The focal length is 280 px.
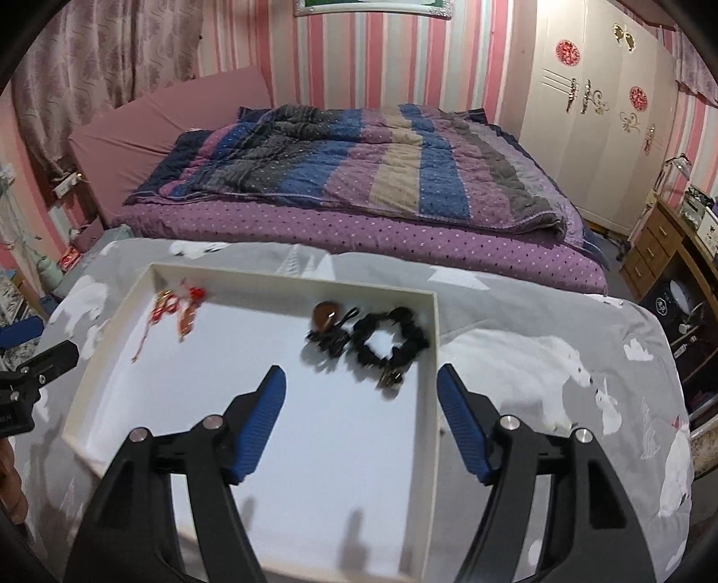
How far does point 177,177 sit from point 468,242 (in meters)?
1.328

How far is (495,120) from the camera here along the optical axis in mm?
1936

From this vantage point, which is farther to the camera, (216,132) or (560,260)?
(216,132)

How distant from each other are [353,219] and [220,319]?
2.135 feet

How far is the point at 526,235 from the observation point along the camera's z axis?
30.90 inches

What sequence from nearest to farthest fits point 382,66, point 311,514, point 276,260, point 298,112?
point 311,514
point 276,260
point 298,112
point 382,66

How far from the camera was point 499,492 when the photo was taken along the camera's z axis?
46 mm

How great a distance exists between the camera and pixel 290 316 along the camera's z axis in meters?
0.264

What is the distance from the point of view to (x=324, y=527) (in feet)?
0.469

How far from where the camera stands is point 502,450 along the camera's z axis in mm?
63

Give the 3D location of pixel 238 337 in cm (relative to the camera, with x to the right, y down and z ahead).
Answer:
(-11.6, 4.2, 24.6)

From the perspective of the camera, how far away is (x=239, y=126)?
123.4cm

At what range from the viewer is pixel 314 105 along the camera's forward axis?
85.55 inches

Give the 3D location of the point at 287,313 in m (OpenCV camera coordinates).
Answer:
(-0.071, 0.018, 0.266)

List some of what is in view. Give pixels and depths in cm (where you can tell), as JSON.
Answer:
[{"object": "red cord charm", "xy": [167, 310]}, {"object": "red knot", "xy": [196, 293], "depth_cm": 26.5}, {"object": "white wardrobe", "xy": [597, 117]}, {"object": "black bead bracelet", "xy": [389, 342]}, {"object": "shallow white tray", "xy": [430, 354], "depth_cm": 22.2}, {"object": "wooden desk", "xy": [673, 251]}]

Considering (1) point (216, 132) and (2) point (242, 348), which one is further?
(1) point (216, 132)

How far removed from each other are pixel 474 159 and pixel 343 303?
3.950 ft

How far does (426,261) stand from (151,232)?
111.5cm
